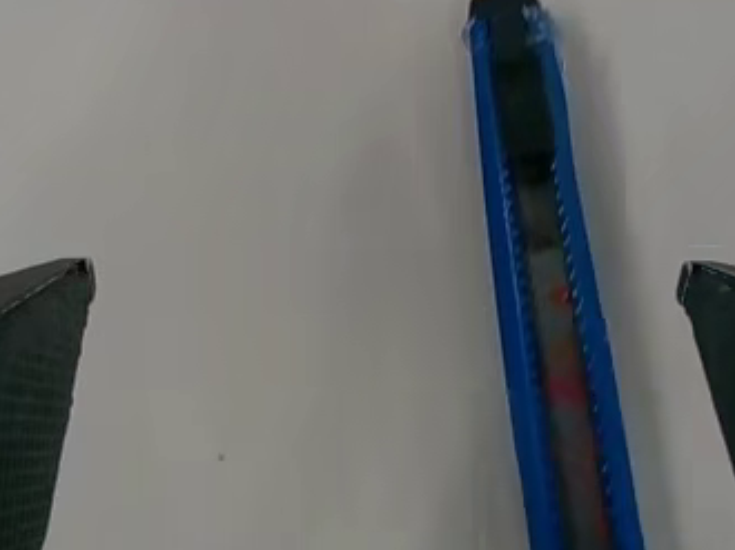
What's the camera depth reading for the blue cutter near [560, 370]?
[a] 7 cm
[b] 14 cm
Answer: b
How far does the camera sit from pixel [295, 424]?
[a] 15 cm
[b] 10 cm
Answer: a
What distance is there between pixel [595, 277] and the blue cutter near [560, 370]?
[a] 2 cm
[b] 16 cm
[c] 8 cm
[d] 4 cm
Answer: a
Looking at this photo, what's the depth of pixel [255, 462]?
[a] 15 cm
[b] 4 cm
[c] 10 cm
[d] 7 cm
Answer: a
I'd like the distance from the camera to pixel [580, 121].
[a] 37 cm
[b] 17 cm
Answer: b
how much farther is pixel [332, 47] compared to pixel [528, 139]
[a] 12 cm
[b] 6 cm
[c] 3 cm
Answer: c
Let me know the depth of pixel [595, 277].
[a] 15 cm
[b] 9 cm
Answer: a
